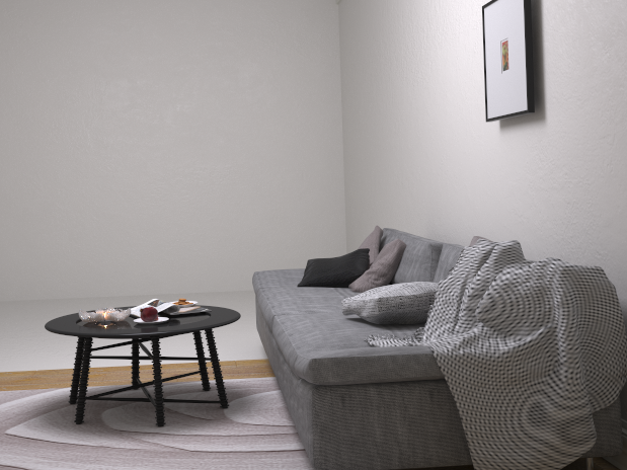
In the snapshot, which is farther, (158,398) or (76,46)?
(76,46)

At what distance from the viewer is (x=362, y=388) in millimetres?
3049

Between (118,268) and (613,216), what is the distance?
6506mm

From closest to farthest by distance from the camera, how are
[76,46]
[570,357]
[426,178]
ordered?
[570,357]
[426,178]
[76,46]

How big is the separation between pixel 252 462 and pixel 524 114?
1.91m

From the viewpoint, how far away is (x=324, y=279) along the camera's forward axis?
17.3 feet

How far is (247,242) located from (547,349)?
6298 millimetres

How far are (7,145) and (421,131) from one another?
186 inches

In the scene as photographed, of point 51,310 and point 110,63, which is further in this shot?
point 110,63

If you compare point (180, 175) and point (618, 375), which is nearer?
point (618, 375)

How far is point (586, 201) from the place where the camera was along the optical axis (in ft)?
11.6

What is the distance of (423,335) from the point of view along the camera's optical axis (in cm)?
350

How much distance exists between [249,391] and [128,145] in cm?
491

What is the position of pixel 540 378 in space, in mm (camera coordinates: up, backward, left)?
(-474, -3061, -753)

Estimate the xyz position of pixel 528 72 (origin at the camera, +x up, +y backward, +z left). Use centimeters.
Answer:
(70, -390, -93)

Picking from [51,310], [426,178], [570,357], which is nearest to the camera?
[570,357]

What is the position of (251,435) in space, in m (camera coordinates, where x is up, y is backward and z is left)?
(-0.85, -3.86, 0.26)

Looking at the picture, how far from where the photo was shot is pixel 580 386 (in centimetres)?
300

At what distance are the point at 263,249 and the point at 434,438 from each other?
20.4ft

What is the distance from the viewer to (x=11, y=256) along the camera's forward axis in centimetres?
890

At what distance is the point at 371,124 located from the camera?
7.73 m

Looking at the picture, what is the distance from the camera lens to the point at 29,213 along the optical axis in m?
8.90

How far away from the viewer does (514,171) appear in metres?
4.32
